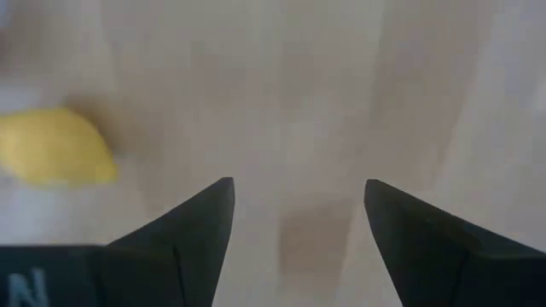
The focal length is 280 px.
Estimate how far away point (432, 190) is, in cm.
15.2
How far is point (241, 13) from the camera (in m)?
0.123
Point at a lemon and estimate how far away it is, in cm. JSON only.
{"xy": [55, 153], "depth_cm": 12.6}
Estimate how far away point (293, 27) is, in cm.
12.4
